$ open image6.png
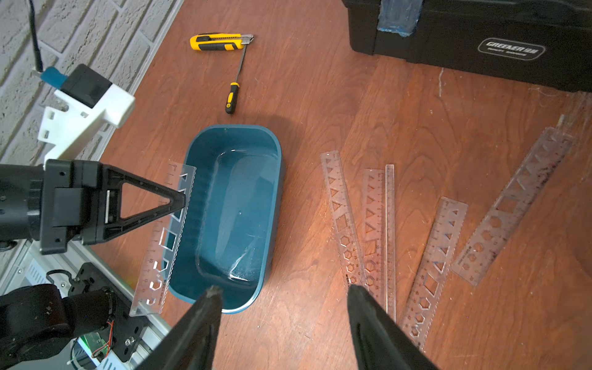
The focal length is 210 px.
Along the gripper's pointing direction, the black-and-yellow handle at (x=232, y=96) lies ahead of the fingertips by 0.363 m.
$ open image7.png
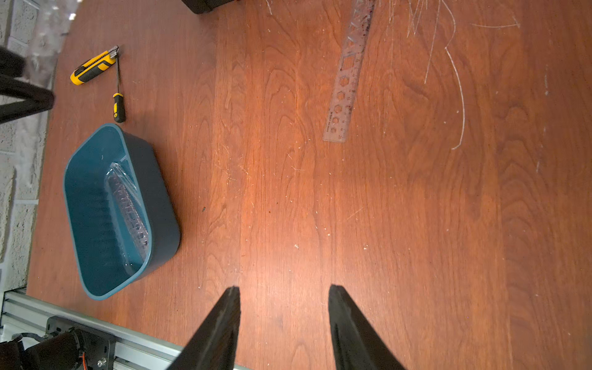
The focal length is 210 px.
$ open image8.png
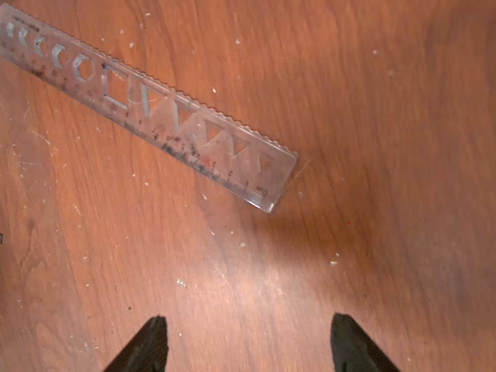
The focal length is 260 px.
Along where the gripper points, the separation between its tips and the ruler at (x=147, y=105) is 0.079 m.
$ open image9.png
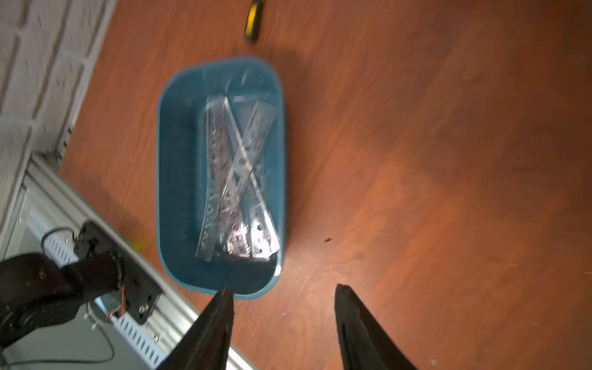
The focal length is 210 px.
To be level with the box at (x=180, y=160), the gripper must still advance 0.205 m.
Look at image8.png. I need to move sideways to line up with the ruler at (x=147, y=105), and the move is 0.059 m to the left.
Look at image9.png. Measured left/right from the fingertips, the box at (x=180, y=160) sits 0.152 m to the left.
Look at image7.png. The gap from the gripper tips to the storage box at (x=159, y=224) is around 0.285 m.
